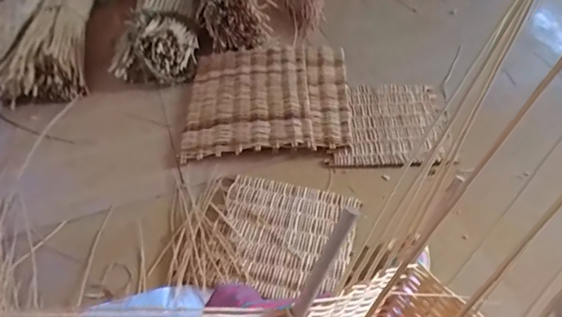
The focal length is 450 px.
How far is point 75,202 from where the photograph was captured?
1142 millimetres

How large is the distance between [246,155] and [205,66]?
0.428 m

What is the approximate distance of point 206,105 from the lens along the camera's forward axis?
1312mm

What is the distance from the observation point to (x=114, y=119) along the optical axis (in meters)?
1.332

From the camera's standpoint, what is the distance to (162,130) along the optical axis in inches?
48.86

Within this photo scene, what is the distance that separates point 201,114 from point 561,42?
1.206 m

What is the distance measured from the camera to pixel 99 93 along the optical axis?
1362mm

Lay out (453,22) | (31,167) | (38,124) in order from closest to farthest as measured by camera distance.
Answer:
(31,167), (38,124), (453,22)

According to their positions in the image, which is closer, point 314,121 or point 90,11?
point 314,121

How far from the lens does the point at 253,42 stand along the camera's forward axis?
1.431 meters

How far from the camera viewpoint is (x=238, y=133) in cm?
119.9

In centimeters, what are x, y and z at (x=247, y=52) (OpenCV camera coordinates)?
(-10.7, -33.9, 144.1)

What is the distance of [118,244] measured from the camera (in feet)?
3.302

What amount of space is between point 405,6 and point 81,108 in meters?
1.139

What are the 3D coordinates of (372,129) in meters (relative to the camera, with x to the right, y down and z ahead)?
(0.252, -0.079, 1.237)

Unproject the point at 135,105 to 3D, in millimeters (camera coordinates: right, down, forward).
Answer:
(-424, -154, 1317)

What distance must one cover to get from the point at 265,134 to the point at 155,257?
0.409 meters

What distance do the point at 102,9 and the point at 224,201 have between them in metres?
0.969

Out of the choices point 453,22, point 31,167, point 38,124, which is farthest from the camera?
point 453,22

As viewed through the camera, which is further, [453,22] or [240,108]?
[453,22]

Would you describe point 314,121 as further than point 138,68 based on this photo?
No

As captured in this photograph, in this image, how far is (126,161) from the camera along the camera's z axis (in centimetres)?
125.2

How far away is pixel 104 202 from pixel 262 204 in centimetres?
41.7
